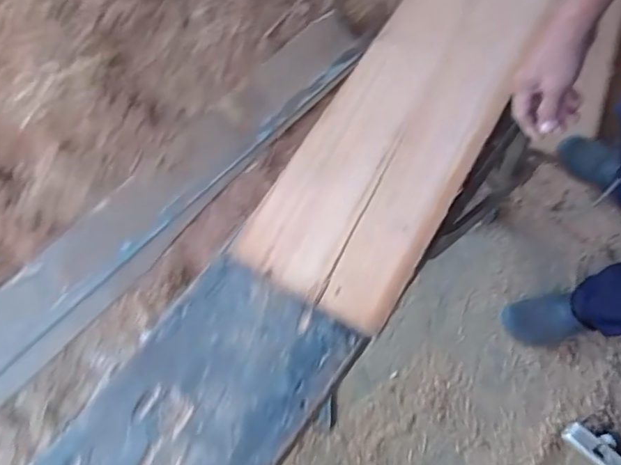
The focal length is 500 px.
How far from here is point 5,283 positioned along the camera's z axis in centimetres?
119.3

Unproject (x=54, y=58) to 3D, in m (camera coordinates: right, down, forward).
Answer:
(-0.548, -0.376, 1.160)

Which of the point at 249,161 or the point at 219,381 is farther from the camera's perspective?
the point at 249,161

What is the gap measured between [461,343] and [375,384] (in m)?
0.225

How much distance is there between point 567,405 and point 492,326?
235 mm

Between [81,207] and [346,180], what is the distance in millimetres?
710

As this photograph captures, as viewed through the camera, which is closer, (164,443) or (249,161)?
(164,443)

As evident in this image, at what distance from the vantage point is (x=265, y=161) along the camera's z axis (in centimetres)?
124.4

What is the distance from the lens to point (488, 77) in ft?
2.725

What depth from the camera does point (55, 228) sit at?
119.3 cm

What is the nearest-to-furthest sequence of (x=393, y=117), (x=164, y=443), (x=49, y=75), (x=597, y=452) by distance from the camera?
1. (x=164, y=443)
2. (x=393, y=117)
3. (x=597, y=452)
4. (x=49, y=75)

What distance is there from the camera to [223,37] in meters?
1.216

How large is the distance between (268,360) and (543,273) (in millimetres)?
797

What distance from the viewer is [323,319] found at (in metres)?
0.703

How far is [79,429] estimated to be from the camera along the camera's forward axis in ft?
2.262

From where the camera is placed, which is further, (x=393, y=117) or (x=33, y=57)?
(x=33, y=57)

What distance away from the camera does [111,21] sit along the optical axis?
1168 mm

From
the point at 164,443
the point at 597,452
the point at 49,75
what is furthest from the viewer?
the point at 49,75

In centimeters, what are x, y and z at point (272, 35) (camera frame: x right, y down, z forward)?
(-8.5, -47.0, 123.3)

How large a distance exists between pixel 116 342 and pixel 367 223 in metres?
0.767

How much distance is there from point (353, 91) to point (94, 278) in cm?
76.7

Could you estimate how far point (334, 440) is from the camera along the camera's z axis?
1.082 metres

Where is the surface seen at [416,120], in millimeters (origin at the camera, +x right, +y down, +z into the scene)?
(175, -182, 808)
